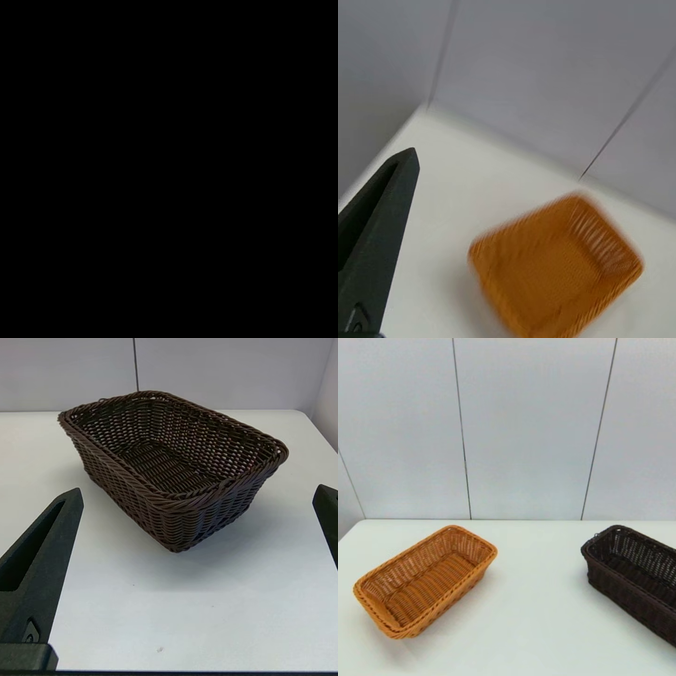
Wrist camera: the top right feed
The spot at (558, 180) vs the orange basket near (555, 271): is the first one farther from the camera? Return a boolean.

true

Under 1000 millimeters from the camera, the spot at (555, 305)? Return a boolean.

true

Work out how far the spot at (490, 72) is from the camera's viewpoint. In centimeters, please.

Somewhere near 73.0 centimeters.

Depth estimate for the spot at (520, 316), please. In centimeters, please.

It's roughly 58.9 centimeters from the lens.

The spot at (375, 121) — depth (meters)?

Depth: 0.902 meters.

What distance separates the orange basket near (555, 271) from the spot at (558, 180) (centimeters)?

It comes to 24.2 centimeters.

